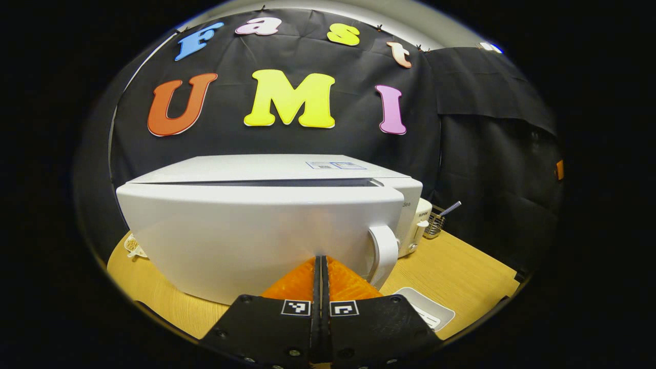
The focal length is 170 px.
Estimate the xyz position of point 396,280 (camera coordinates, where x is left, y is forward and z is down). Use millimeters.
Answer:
(-147, 272, 223)

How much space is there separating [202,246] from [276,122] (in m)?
0.53

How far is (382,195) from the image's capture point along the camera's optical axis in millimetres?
135

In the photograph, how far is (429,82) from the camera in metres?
0.66

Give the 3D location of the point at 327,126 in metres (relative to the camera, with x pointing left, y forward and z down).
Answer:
(-0.002, 0.589, -0.262)

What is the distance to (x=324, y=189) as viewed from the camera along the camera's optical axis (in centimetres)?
13.1

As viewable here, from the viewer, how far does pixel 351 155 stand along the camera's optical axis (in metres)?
0.65

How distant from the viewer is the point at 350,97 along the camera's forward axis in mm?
593

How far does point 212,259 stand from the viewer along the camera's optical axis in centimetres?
11.1

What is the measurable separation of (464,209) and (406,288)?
759 mm

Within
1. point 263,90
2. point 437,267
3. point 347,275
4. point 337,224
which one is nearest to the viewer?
point 347,275

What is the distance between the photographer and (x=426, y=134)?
0.74 metres

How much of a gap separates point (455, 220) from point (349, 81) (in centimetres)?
98.3

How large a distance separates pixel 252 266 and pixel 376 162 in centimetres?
67.1

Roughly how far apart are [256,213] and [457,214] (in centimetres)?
99.2

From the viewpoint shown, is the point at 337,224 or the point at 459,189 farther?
the point at 459,189

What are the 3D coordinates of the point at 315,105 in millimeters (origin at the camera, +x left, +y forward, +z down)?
(43, 554, -354)

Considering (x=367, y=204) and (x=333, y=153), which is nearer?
(x=367, y=204)

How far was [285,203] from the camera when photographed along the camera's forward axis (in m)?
0.11

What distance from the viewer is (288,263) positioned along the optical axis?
130 mm

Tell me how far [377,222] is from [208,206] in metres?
0.14

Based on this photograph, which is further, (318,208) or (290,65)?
(290,65)

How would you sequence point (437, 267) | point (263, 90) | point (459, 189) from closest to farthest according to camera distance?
point (437, 267)
point (263, 90)
point (459, 189)
